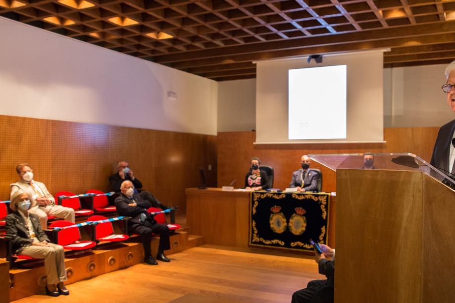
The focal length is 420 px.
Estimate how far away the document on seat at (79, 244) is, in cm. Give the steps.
Endpoints: (68, 245), (91, 242)
True size ≈ 27.3 cm
Size in the image = √((91 - 68)² + (245 - 242)²) = 23 px
Depth = focal length · true size / size in the image = 420 · 27.3 / 23 = 498.5 cm
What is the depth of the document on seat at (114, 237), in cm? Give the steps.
Endpoints: (103, 237), (127, 237)
True size ≈ 30.2 cm
Size in the image = 127 - 103 = 24 px
Depth = focal length · true size / size in the image = 420 · 30.2 / 24 = 528.5 cm
